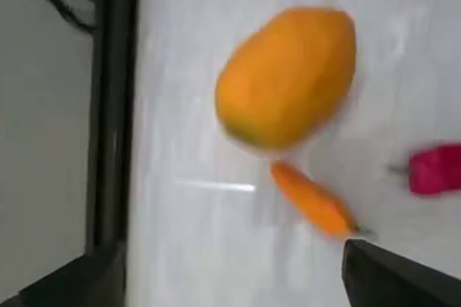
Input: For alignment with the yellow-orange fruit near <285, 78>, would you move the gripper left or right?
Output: right
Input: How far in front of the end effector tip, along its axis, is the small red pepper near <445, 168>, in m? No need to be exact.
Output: 0.09 m
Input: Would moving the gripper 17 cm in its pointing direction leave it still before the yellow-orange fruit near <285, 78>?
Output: no
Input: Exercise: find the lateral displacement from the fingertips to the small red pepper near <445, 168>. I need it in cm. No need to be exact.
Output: right 10 cm
